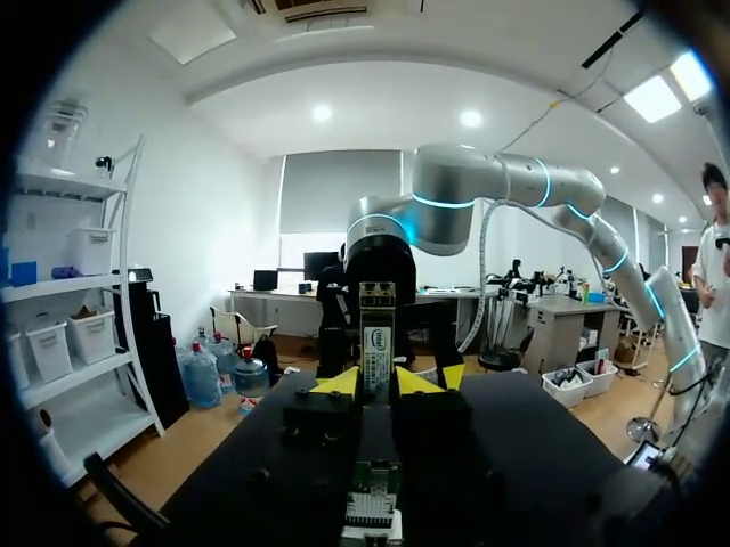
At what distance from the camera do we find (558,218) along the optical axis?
41.9 centimetres

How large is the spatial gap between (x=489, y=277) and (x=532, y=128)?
5.599 ft

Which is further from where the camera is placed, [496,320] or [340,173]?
[340,173]

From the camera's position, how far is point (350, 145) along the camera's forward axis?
2.711 m

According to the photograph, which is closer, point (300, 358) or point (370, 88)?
point (370, 88)

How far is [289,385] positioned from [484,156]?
2.077 ft

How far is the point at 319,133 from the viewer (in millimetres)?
2384

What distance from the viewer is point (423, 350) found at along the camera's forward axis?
9.147 ft

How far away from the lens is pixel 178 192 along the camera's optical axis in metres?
1.474

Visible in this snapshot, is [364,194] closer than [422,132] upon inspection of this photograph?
No

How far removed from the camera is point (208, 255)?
6.582ft

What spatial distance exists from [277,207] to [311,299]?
151.8 cm

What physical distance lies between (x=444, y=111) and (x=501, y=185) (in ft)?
7.159

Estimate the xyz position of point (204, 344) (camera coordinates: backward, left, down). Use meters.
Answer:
(-1.525, 1.386, 0.536)

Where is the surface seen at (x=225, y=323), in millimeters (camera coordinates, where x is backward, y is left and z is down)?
(-1751, 1301, 385)

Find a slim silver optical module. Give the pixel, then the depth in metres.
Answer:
(375,343), 0.101 metres

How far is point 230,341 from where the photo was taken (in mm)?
1745

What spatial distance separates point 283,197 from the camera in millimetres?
2962
